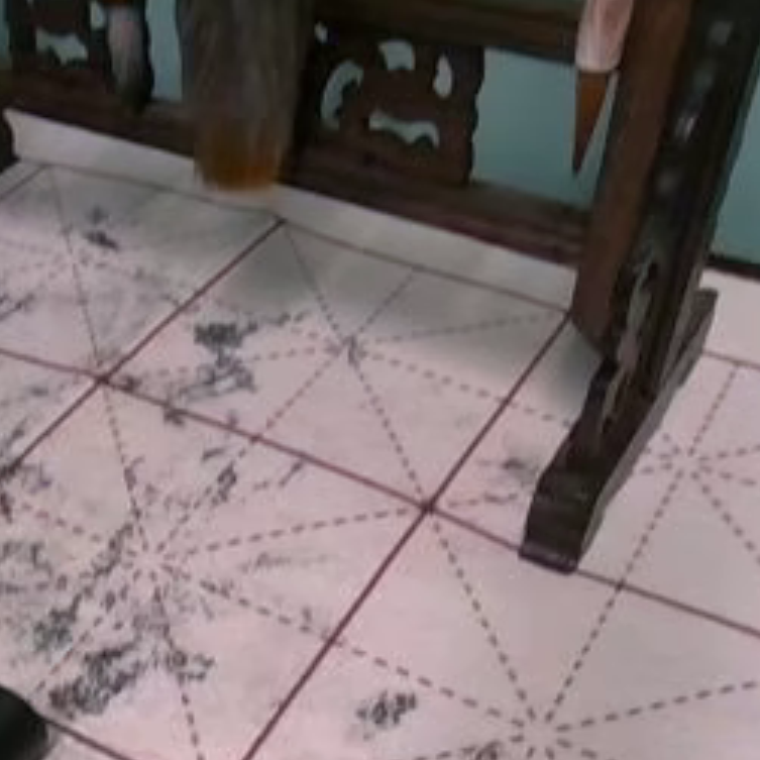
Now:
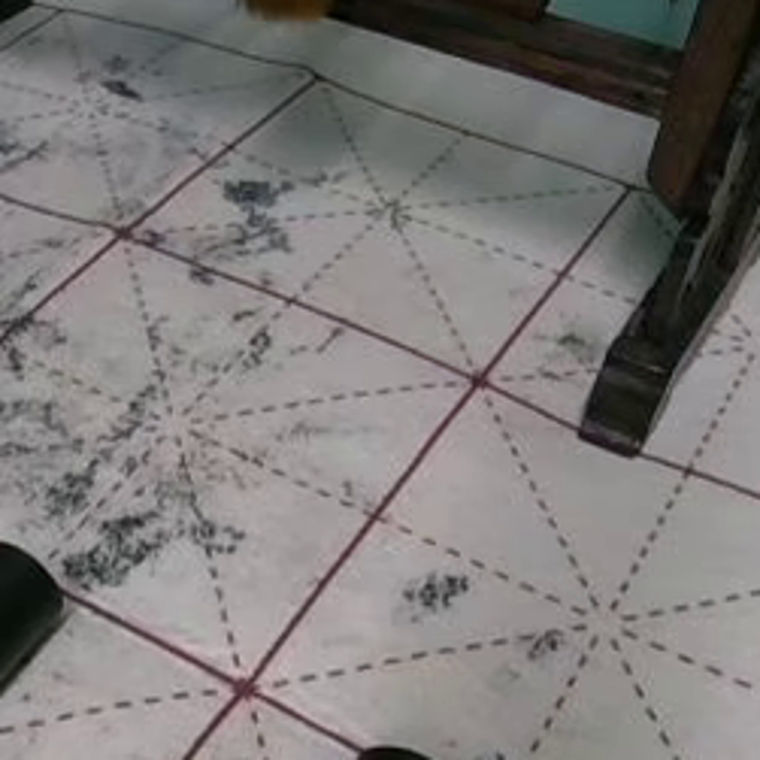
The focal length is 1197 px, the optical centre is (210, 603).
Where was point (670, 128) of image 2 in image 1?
[586, 278]
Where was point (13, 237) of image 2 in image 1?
[3, 386]
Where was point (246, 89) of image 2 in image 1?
[215, 235]
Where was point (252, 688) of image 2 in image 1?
out of view
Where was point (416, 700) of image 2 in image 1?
out of view
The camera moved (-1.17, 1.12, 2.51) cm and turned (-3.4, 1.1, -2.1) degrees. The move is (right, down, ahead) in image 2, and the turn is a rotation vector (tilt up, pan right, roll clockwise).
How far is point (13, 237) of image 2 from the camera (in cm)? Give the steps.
Same point in image 1: (3, 386)
Lens distortion: small
With the camera's turn undone = (3, 386) rotated by (3.4, -1.1, 2.1) degrees = (-14, 303)
Disparity in y = 303 - 237 = 66 px
Pixels from centre = 303 - 603 = -300 px
Depth = (focal length * move down - pixels from centre * move ahead) / disparity = (1197 * 1.12 - (-300) * 2.51) / 66 = (1340.64 - (-753)) / 66 = 2093.64 / 66 = 31.7 cm
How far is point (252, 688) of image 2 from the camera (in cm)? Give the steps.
Same point in image 1: out of view, so can't triangulate
Depth by eye ~ 22.0 cm
